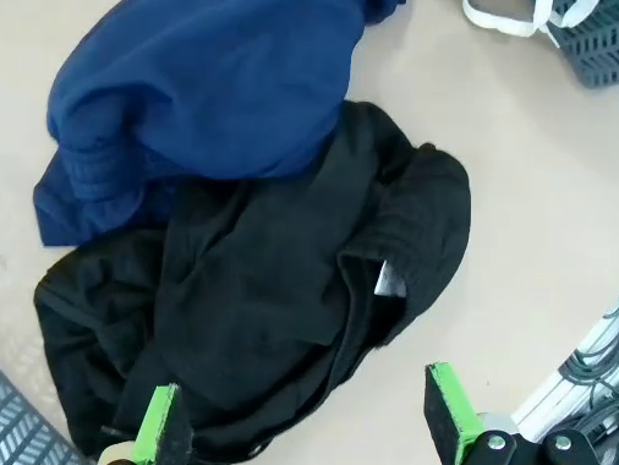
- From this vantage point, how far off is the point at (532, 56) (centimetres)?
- Roughly 33.2 centimetres from the viewpoint.
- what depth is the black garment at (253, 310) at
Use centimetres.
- Somewhere near 22.9 centimetres.
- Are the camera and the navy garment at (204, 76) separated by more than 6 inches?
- Yes
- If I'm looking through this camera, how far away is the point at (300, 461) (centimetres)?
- 34.0 centimetres, roughly.
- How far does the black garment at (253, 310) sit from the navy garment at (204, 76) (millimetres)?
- Estimated: 123 millimetres.
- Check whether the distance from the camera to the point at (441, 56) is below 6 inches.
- No
